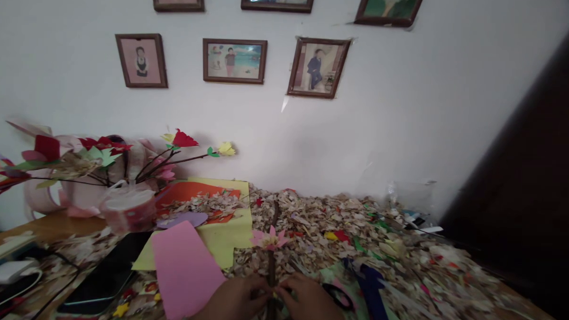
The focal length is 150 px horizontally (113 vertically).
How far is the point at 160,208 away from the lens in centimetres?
45.1

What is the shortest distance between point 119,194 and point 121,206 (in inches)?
2.39

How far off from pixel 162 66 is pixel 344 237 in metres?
0.90

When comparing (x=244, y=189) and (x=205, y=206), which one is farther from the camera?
(x=244, y=189)

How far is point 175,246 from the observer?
316 mm

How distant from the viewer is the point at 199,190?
549 millimetres

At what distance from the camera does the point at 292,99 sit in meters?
0.51

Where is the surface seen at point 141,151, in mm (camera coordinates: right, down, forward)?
(-460, -34, 423)

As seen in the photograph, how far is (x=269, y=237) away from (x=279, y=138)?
0.41 meters

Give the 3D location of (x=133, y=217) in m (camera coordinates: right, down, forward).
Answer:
(-0.374, 0.191, 0.332)

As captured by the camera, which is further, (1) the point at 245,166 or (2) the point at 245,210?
(1) the point at 245,166

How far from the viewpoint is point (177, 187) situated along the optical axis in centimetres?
54.7

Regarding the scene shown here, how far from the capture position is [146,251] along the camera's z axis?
29.5 centimetres

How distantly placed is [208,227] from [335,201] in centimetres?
48.1

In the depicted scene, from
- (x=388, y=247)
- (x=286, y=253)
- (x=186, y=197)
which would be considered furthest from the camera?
(x=186, y=197)

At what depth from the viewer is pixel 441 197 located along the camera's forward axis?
661 millimetres

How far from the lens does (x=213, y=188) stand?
1.872 ft

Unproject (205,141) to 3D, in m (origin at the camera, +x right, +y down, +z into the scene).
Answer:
(-0.310, -0.095, 0.548)

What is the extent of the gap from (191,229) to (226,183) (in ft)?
0.86

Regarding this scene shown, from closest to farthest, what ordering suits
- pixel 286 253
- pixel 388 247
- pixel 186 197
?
pixel 286 253, pixel 388 247, pixel 186 197

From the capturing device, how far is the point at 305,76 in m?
0.47

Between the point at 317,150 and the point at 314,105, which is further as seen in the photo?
the point at 317,150

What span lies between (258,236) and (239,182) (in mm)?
277
